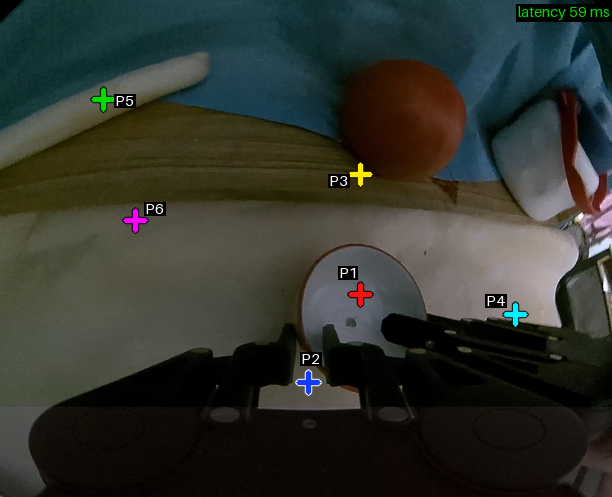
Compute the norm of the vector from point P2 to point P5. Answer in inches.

7.7 inches

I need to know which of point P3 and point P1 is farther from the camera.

point P1

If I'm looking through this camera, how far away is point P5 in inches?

3.7 inches

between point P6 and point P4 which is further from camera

point P4

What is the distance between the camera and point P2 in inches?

6.5 inches

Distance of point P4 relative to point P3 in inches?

10.3 inches

